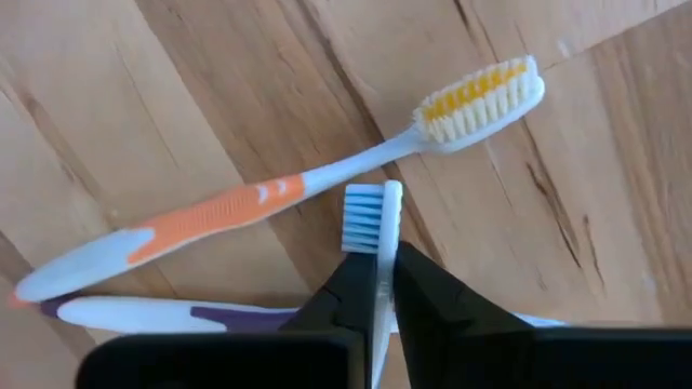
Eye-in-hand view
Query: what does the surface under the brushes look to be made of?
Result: Wood, light brown planks
Query: what's the real distance the point at (220, 258) to the blue-bristled toothbrush @ (368, 217)
Result: 0.045m
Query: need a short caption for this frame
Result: A black gripper holds a toothbrush above two others on a flat surface.
Query: Find the depth of the point at (560, 286).
Result: 0.099m
Query: Along the viewing direction, how far away is the orange-and-white toothbrush @ (261, 200)?
Result: 0.093m
Query: Depth of the blue-bristled toothbrush @ (368, 217) from the viewer?
Result: 0.092m
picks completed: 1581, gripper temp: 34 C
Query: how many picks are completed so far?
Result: 1581 picks are completed.
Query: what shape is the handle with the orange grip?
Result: It's long and narrow with a rounded end.
